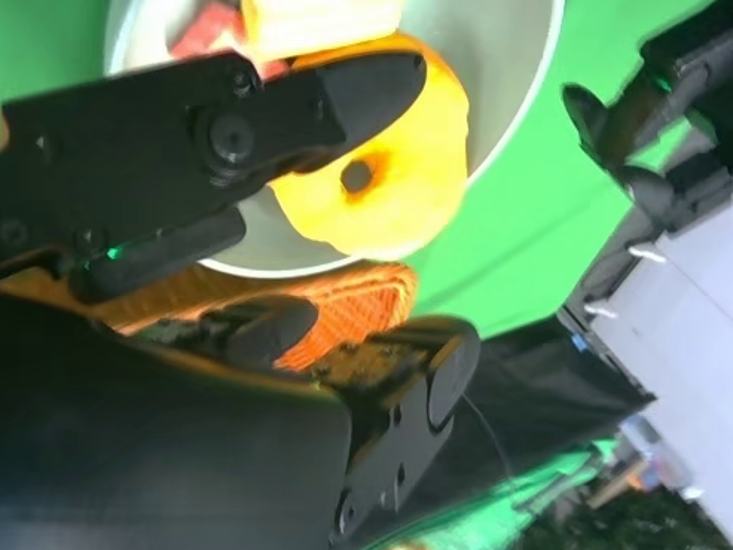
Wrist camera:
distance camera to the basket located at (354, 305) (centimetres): 38.9
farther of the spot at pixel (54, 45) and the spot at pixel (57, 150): spot at pixel (54, 45)
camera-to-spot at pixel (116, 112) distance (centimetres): 7.1
